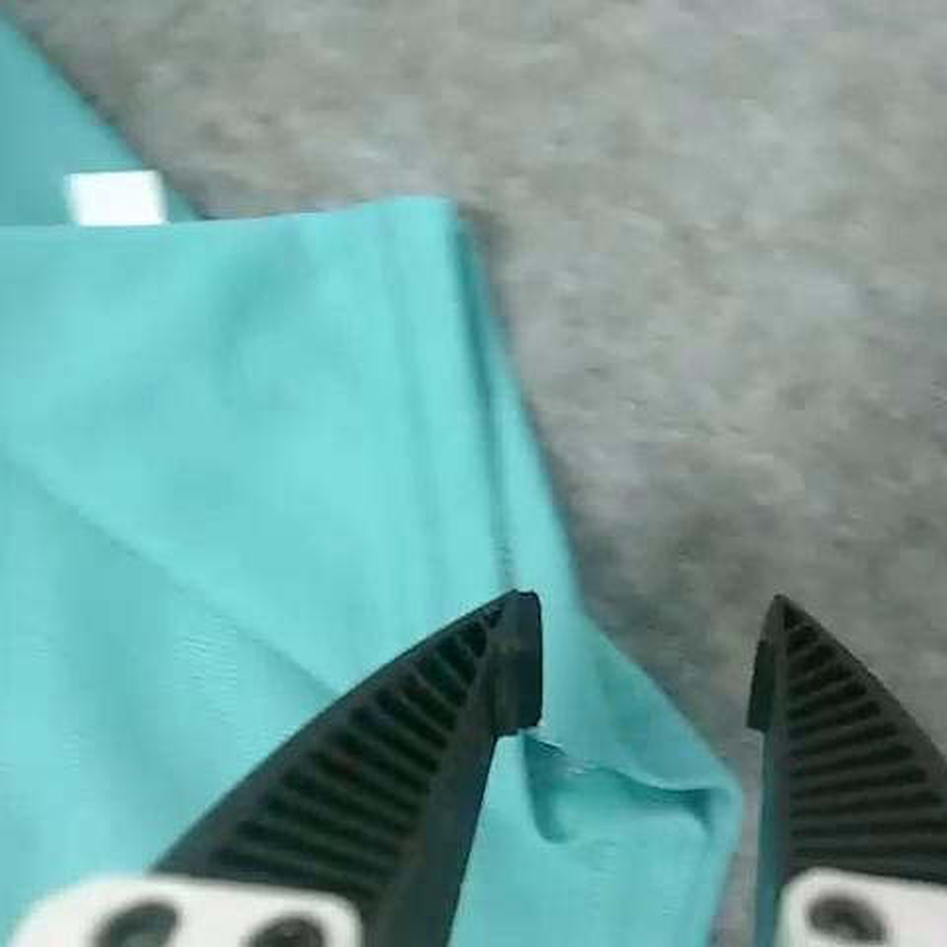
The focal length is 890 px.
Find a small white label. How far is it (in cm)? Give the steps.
Location: (113, 198)
Endpoints: (68, 201), (165, 196)
Apparent span = √((165 - 68)² + (201 - 196)²) = 97 px
Actual span ≈ 1.7 cm
Depth = focal length × actual span / apparent span = 890 × 1.7 / 97 = 15.6 cm
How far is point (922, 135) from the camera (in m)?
0.197
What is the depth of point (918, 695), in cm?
19.2
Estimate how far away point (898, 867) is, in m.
0.081
